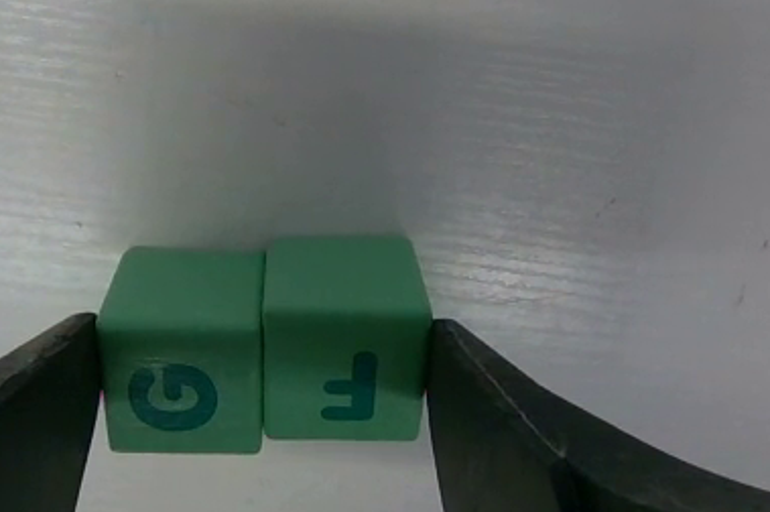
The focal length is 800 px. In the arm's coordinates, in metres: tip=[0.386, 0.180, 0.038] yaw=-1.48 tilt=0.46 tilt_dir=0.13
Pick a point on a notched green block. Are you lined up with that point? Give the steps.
Notched green block: at (348, 315)
Going straight down, the gripper lands at: (261, 336)
Error right in the picture ~ 0.016 m
Error up in the picture ~ 0.009 m
Picture right, in the arm's axes = (cos(yaw), sin(yaw)) = (cos(-1.48), sin(-1.48)) = (0.091, -0.996)
Picture up, in the arm's axes = (-sin(yaw), cos(yaw)) = (0.996, 0.091)
Move = error right * picture right + error up * picture up = 0.016 * (0.091, -0.996) + 0.009 * (0.996, 0.091) = (0.010, -0.015) m
Goal = tip + move = (0.386, 0.180) + (0.010, -0.015) = (0.396, 0.165) m
Distance to move = sqrt(0.010**2 + (-0.015)**2) = 0.018 m
Lined up (within 0.02 m)? 0.018 < 0.02, so yes
